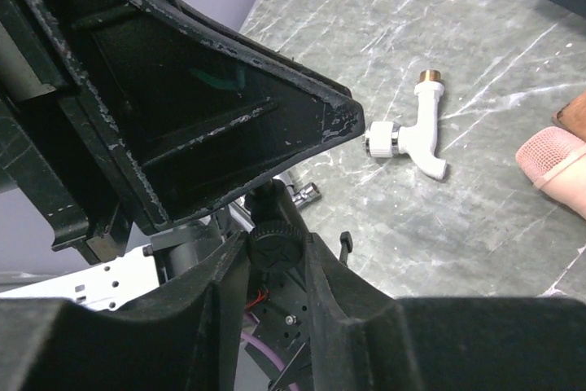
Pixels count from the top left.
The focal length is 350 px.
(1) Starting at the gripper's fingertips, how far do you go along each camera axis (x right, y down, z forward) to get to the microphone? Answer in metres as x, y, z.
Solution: (0.214, -0.036, 0.113)
